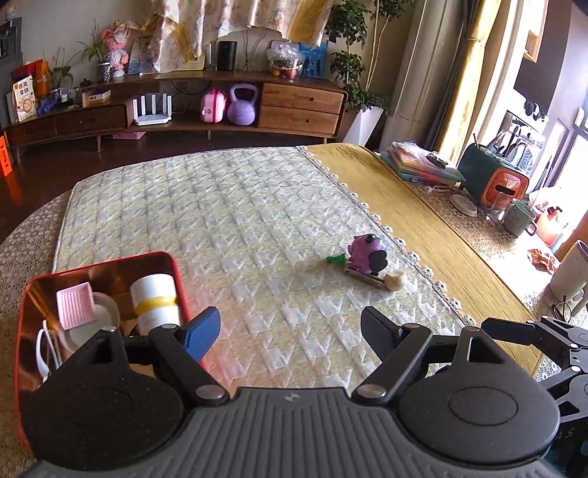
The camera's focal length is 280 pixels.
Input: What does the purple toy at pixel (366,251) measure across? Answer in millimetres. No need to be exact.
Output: 47 mm
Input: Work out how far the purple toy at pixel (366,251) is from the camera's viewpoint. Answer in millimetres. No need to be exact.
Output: 335 mm
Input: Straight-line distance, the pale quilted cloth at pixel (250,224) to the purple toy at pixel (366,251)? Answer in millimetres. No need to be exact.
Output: 173 mm
